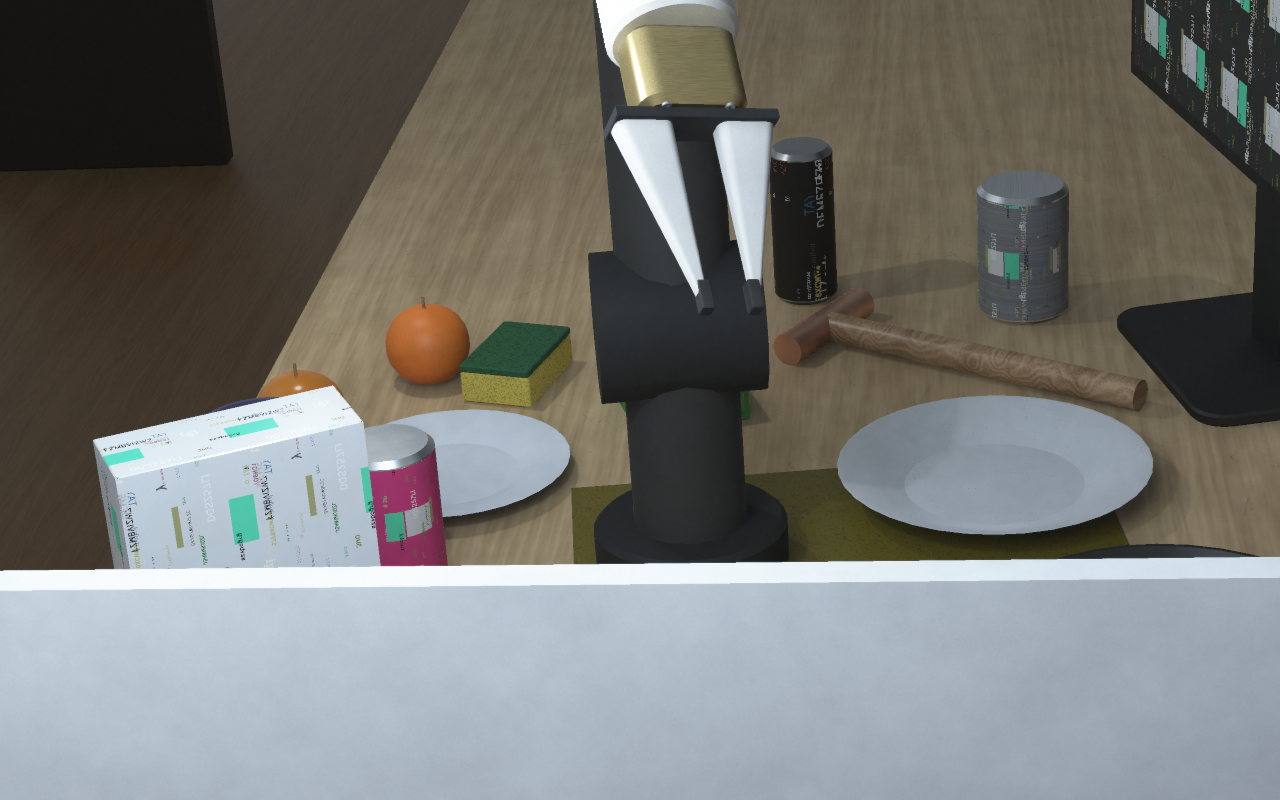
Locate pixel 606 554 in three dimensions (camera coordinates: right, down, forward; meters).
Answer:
(-0.023, 0.105, 1.817)

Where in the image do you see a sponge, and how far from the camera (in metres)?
(516, 364), 2.108 metres

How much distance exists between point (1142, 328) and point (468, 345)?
1.775 feet

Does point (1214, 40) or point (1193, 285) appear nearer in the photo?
point (1214, 40)

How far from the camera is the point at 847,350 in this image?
85.42 inches

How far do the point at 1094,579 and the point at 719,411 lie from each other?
0.574m

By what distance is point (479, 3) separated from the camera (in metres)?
3.151

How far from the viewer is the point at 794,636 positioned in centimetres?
125.7

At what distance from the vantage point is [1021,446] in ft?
6.493

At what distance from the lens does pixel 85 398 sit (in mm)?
4059

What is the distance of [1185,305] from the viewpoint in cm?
218.3

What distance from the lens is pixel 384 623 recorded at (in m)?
1.276

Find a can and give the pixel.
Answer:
[803,220]

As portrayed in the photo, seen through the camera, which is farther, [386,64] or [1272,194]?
[386,64]

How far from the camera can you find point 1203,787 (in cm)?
127.0

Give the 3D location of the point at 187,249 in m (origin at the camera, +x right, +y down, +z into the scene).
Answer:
(-0.778, -0.259, 4.606)

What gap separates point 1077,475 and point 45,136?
3.429 m

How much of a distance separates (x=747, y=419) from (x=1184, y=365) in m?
0.342
